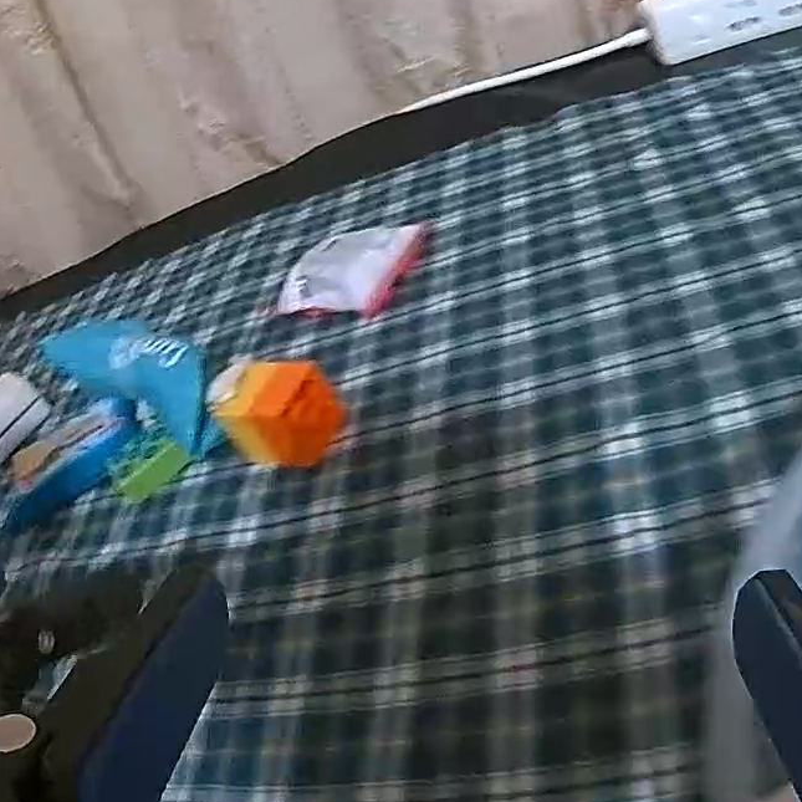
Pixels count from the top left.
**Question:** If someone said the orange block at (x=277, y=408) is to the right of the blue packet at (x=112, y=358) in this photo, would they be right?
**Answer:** yes

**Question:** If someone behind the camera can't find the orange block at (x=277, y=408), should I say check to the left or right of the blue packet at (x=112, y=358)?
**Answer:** right

